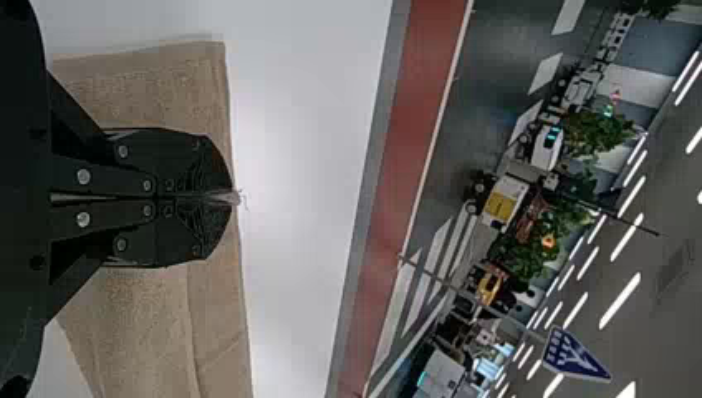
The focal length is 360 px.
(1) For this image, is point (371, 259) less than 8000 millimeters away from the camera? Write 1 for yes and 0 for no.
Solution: 1
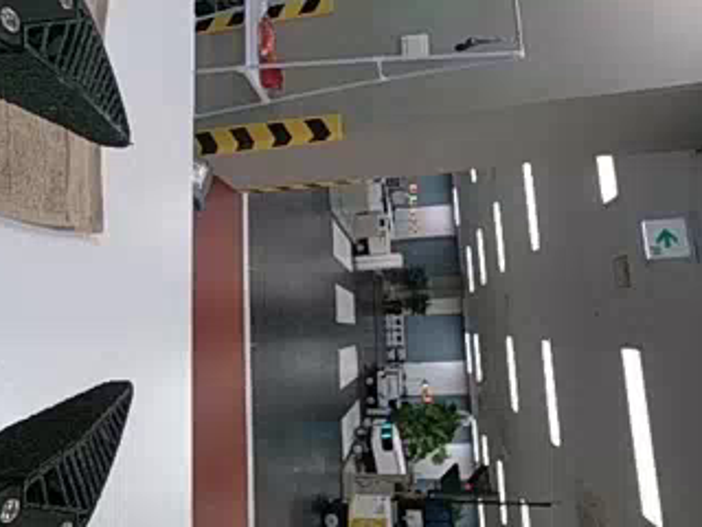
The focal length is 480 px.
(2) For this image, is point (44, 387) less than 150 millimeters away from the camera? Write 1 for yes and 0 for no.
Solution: 0
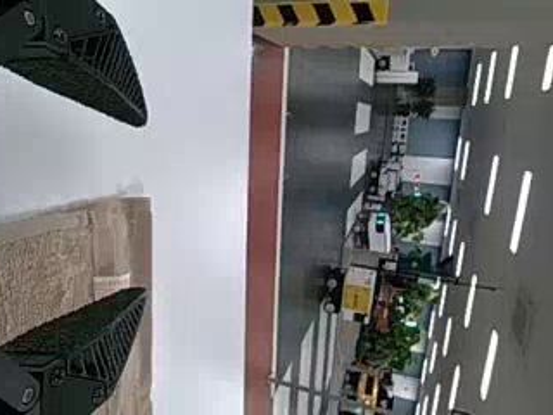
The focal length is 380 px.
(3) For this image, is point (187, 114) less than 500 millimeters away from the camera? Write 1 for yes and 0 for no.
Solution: 1
